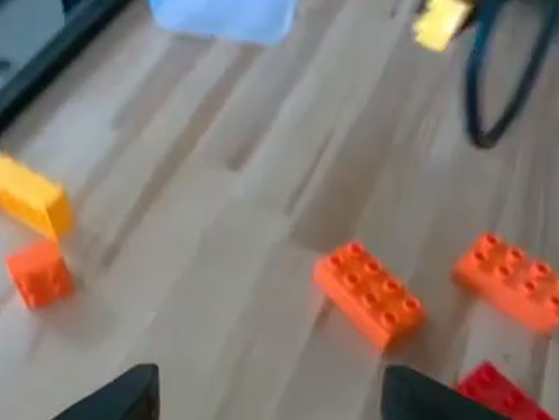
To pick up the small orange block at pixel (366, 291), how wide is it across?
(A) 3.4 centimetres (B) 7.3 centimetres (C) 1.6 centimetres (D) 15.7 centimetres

A

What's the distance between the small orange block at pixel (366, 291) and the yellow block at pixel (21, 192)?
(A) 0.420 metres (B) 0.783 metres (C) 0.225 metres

C

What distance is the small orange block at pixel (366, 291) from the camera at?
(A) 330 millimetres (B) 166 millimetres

A

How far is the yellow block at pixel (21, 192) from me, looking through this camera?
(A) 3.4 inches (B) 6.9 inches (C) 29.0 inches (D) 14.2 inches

D

